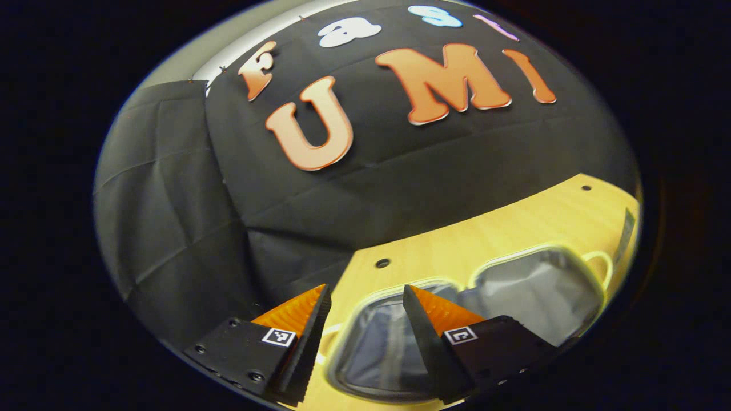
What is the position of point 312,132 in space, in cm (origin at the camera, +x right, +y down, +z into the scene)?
(-16.3, -26.9, 50.2)

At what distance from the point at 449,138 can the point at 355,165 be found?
293 millimetres

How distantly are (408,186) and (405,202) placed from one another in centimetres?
6.0

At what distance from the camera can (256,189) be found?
2.071 feet

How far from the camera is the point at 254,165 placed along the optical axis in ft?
1.921

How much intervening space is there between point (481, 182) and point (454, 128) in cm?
20.3

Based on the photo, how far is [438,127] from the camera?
17.10 inches

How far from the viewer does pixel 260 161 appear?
0.573m

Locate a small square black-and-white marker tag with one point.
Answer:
(278, 337)

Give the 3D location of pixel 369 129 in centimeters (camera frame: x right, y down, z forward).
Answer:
(1.0, -25.9, 47.7)

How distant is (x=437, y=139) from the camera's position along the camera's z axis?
0.453m

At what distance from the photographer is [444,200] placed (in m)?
0.526

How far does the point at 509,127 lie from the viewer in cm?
36.9

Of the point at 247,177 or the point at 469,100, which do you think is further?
the point at 247,177

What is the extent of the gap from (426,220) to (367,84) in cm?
50.8

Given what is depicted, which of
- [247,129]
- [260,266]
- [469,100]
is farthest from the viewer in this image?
[260,266]

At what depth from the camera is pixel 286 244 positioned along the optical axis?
0.708m
